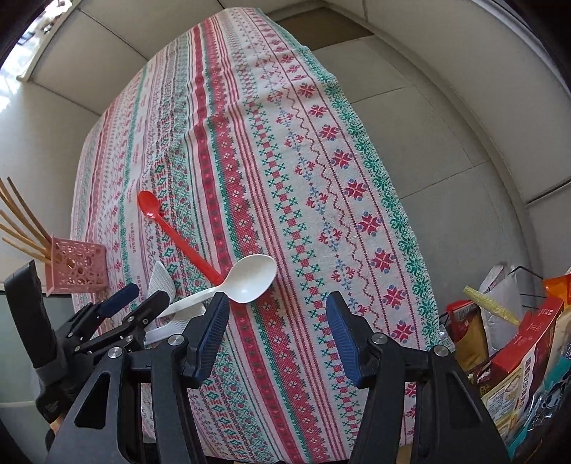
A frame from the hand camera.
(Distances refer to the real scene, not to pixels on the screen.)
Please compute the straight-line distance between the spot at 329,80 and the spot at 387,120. Around 40.0 cm.
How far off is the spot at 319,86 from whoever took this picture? It's about 16.9 cm away.
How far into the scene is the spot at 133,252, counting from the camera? Estimated at 23.7 cm.
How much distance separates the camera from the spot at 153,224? The depth is 22.7 cm.
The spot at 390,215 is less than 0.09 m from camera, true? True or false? False
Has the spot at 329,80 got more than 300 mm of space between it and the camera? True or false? False
